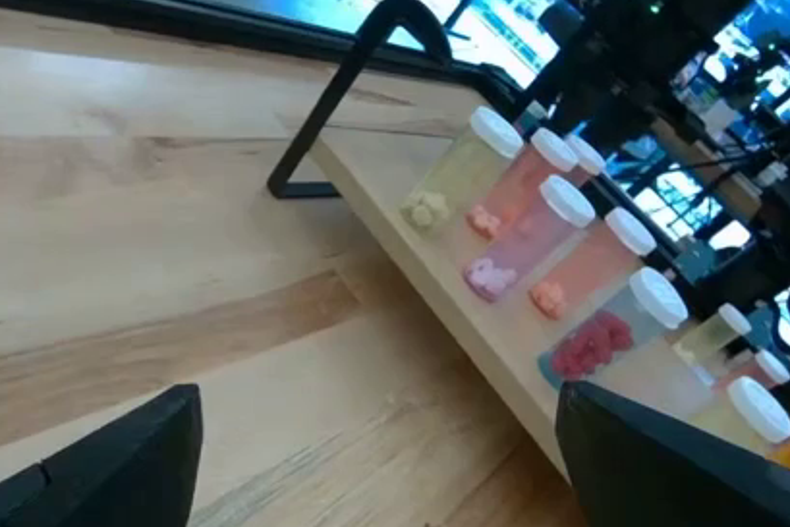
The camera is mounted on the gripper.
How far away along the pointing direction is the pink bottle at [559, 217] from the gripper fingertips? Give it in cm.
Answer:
17.1
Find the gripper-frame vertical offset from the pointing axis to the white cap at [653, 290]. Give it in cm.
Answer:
2.7 down
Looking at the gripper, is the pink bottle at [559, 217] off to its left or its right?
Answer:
right
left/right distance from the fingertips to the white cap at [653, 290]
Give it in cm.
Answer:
12.5 right
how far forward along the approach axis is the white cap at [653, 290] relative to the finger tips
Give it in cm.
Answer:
14.6
